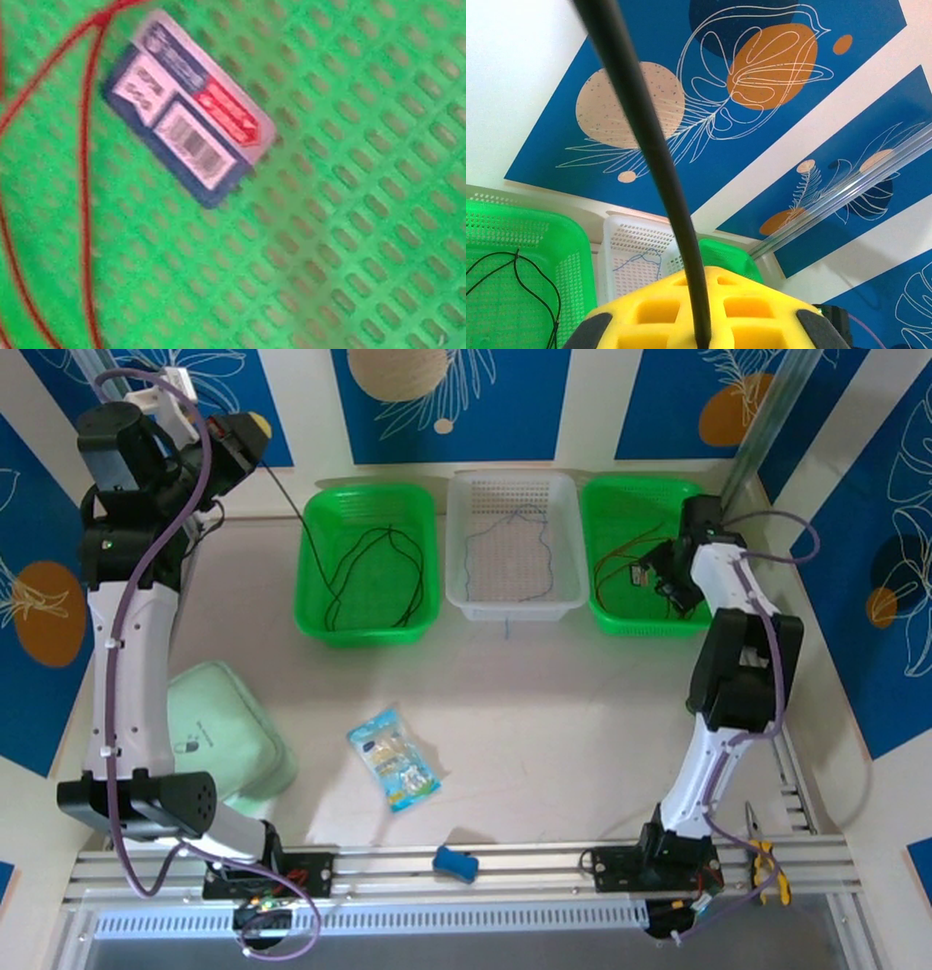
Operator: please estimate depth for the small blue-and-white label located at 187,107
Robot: about 7.5 in
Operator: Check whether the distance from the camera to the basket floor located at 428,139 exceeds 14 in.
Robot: no
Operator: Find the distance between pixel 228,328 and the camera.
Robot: about 7.6 in
